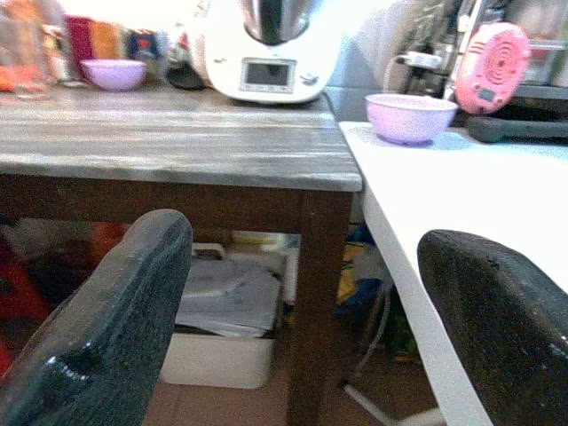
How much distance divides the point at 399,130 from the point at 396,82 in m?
0.54

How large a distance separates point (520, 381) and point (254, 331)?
2.681ft

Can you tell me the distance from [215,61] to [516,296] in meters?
0.80

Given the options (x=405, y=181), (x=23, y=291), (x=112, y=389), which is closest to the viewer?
(x=112, y=389)

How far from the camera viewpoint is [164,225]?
87mm

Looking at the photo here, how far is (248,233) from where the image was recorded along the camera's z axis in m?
1.04

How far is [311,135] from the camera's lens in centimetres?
58.4

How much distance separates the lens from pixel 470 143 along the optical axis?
1.973ft

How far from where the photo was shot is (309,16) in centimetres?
78.3

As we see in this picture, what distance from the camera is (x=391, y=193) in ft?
1.28

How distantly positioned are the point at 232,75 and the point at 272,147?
0.32 meters

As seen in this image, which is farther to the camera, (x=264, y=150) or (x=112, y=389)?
(x=264, y=150)

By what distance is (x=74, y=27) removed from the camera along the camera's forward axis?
2.946ft

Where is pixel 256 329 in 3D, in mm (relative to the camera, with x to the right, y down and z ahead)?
(-70, 270, 836)

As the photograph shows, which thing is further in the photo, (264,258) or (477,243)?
(264,258)

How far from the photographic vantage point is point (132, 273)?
0.07 metres

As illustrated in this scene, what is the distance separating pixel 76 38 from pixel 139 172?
71.7 cm

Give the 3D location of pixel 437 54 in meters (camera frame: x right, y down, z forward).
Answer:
(0.313, -0.329, 0.749)

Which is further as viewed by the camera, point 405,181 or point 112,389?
point 405,181

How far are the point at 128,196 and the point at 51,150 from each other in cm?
11.8

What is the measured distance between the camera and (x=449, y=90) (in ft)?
2.19

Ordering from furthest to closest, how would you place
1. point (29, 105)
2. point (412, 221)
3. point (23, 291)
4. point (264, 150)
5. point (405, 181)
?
point (23, 291), point (29, 105), point (264, 150), point (405, 181), point (412, 221)

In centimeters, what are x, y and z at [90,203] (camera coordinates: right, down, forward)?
(-25.1, -1.2, 46.0)
